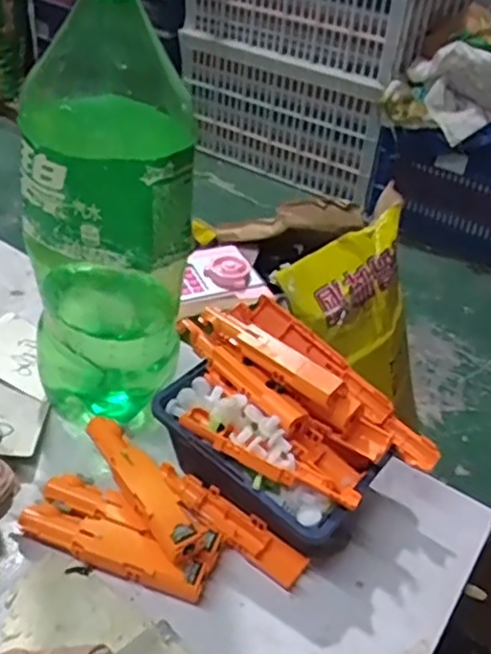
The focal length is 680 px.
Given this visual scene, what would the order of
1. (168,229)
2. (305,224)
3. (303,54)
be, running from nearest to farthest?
(168,229)
(305,224)
(303,54)

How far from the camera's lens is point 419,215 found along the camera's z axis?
1.844 metres

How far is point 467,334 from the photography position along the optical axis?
66.78 inches

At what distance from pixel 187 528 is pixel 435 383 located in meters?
1.239

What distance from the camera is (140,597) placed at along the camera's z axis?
0.411 m

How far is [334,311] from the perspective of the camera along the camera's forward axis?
618 mm

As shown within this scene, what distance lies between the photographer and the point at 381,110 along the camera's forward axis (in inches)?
66.74

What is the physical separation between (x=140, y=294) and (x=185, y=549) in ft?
0.641

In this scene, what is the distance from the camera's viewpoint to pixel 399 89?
163.4 cm

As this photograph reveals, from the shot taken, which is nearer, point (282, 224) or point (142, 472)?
point (142, 472)

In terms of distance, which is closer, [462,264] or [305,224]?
[305,224]

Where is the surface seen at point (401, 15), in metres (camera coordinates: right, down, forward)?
(0.359, -0.717, 1.543)

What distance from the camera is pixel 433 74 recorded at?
5.057 ft

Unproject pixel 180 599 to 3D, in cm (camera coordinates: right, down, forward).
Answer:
(-3.9, 16.1, 41.3)

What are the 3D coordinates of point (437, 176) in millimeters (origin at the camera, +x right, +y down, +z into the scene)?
(498, -391, 1760)

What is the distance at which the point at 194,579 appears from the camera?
40.7cm

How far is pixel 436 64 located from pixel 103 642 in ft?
4.849

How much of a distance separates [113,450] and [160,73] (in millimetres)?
240

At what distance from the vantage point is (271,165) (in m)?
2.098

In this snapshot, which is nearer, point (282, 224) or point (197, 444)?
point (197, 444)

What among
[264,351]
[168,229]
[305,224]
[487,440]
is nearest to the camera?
[168,229]

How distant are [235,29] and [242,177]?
17.38 inches

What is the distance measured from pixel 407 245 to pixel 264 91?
602 millimetres
